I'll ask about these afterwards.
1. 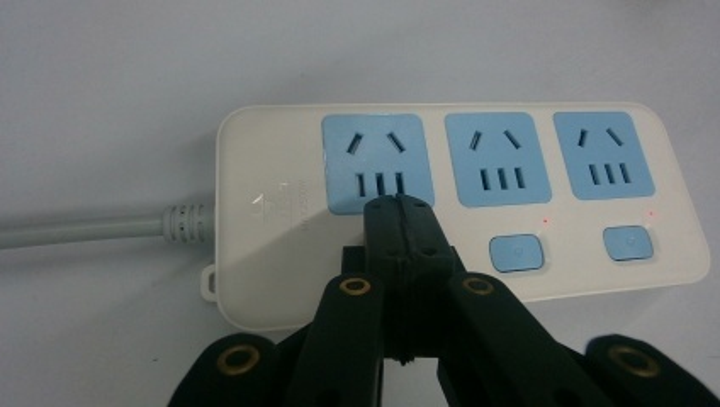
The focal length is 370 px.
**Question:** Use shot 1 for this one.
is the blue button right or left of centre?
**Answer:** Right

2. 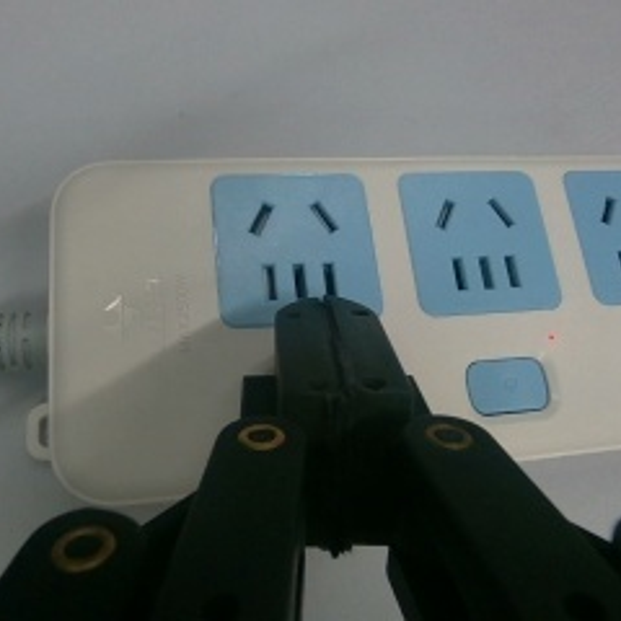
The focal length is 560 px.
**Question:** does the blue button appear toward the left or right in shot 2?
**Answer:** Right

